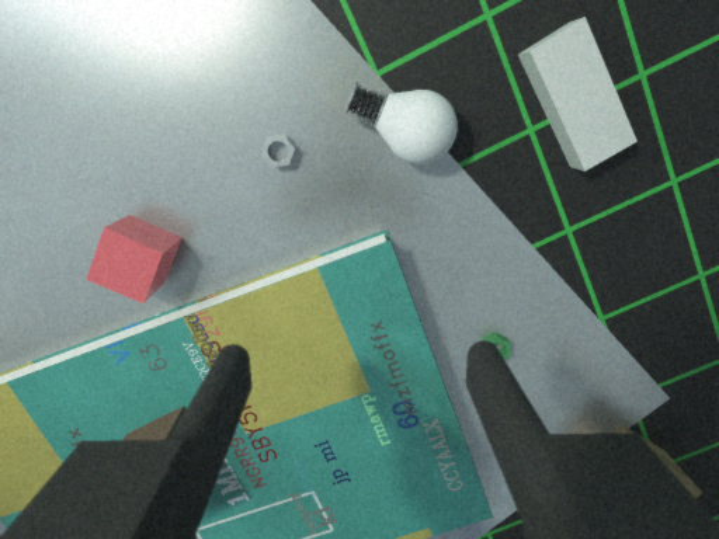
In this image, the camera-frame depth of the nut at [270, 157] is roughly 21.7 cm.
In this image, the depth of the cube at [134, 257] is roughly 21.1 cm.
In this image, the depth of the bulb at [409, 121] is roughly 19.3 cm.
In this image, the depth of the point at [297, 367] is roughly 23.4 cm.
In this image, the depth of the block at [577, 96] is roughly 20.4 cm.
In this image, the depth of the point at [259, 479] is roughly 25.4 cm.
